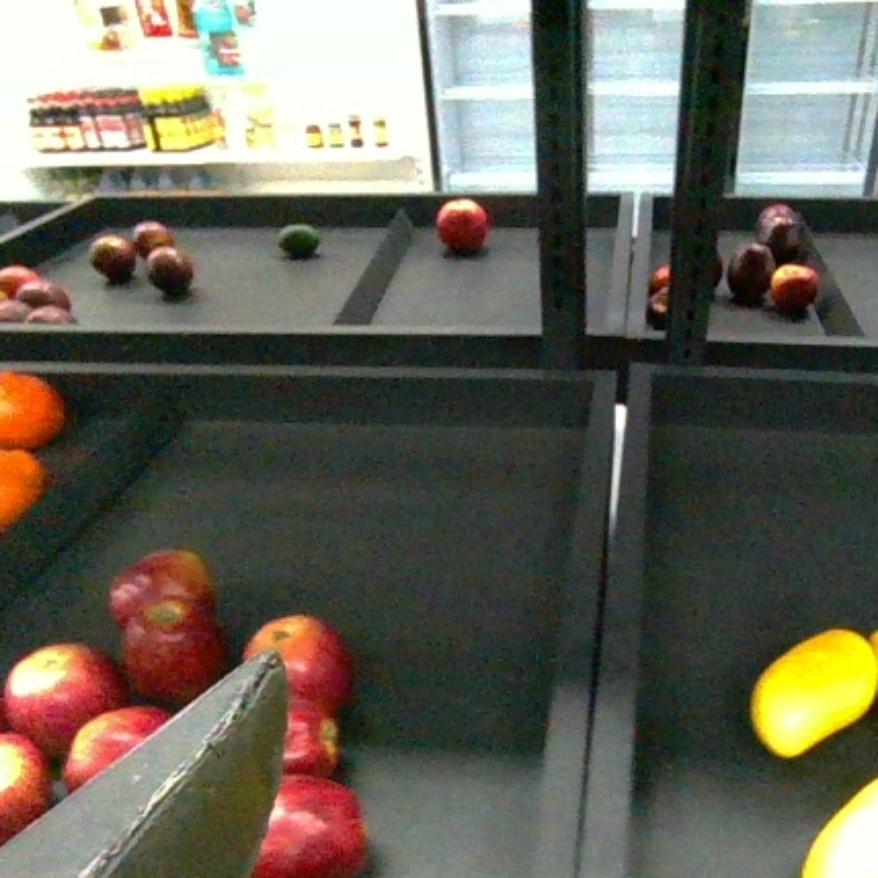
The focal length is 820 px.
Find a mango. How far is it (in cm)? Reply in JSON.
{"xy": [821, 686], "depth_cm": 56.1}
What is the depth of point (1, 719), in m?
0.564
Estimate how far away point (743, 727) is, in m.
0.586
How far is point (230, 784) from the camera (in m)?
0.084
